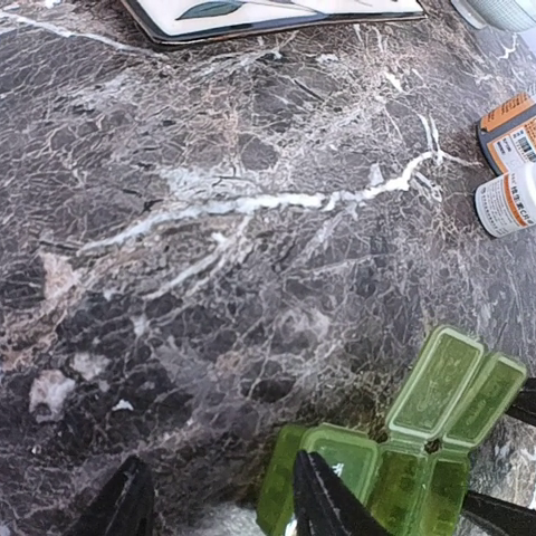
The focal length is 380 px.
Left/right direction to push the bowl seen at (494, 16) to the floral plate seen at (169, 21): left.
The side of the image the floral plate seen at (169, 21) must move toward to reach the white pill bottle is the right.
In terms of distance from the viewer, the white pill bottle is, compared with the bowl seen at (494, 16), closer.
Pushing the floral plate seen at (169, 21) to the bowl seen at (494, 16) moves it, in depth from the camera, farther
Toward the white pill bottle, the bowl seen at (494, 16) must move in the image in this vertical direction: down.
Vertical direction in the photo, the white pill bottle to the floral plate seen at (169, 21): up.
